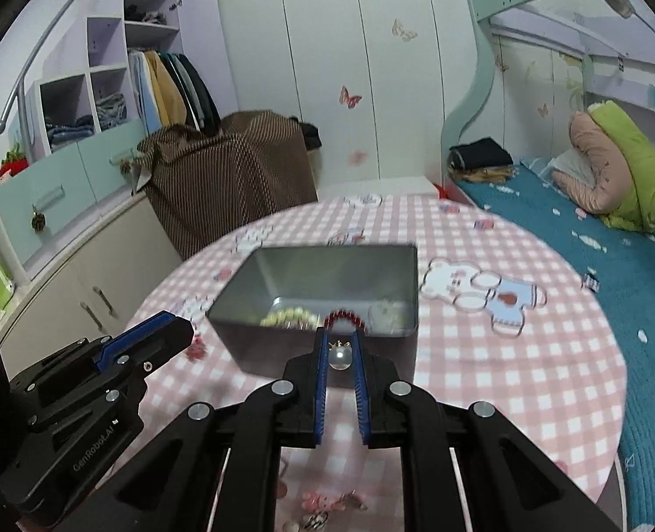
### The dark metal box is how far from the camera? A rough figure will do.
Looks like 260 millimetres.

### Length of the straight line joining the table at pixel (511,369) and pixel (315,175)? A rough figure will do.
My estimate is 1511 millimetres.

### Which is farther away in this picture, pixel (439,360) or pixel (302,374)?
Pixel (439,360) lies farther out.

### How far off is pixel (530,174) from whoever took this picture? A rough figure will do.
Approximately 1189 millimetres.

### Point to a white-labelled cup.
I don't see any white-labelled cup in this image.

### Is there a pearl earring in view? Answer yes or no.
Yes.

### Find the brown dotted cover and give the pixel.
(231,176)

